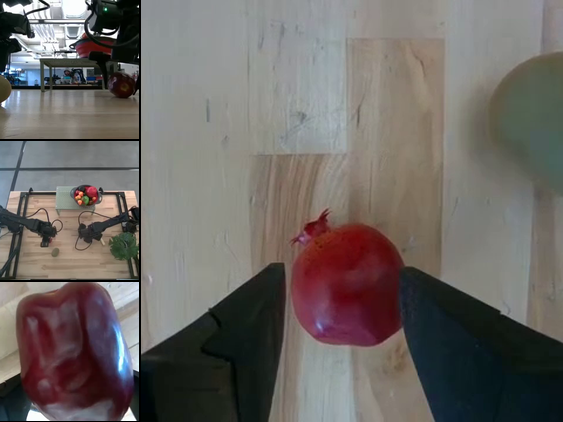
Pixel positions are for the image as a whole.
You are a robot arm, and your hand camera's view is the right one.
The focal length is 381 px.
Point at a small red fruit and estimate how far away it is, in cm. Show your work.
Location: (345, 284)
Edges: (344, 344), (348, 224)
Apparent size = sqrt((348 - 344)^2 + (344 - 224)^2) = 120 px
True size ≈ 4.4 cm
Distance = focal length * true size / apparent size = 381 * 4.4 / 120 = 14.0 cm
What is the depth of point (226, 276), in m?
0.168
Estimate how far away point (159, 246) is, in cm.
16.4
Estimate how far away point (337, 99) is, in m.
0.161
